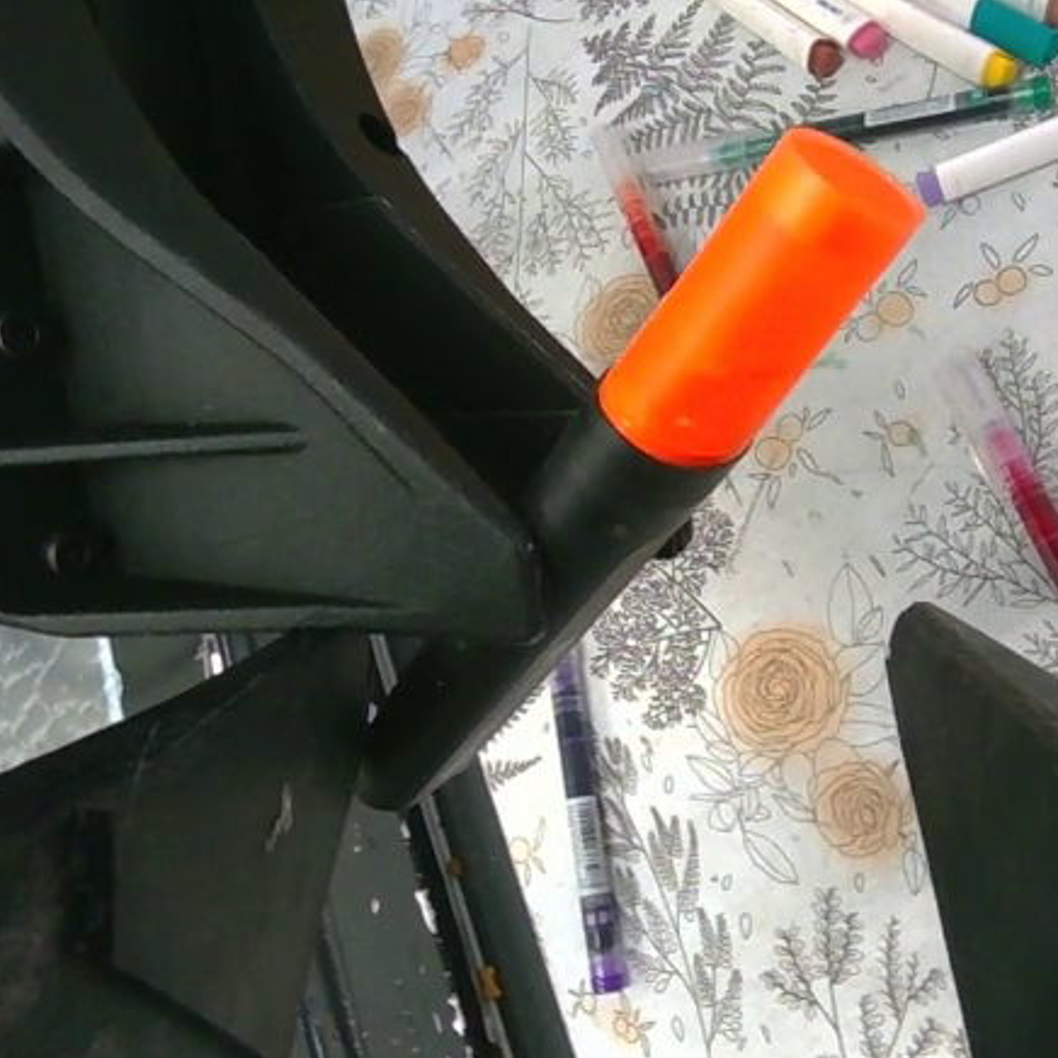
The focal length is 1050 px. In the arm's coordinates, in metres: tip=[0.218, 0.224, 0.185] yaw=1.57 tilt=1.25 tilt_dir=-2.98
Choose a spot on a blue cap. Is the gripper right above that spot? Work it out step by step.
Blue cap: pixel (1000, 23)
Going straight down, the gripper lands at: (630, 626)
Gap right in the picture ~ 0.053 m
Gap up in the picture ~ 0.226 m
Picture right, in the arm's axes = (cos(yaw), sin(yaw)) = (cos(1.57), sin(1.57)) = (0.001, 1.000)
Picture up, in the arm's axes = (-sin(yaw), cos(yaw)) = (-1.000, 0.001)
Move = gap right * picture right + gap up * picture up = 0.053 * (0.001, 1.000) + 0.226 * (-1.000, 0.001) = (-0.226, 0.053) m
New position = tip + move = (0.218, 0.224) + (-0.226, 0.053) = (-0.008, 0.277) m
Length of the move = sqrt((-0.226)**2 + 0.053**2) = 0.232 m
Lined up (within 0.02 m)? 0.232 >= 0.02, so no
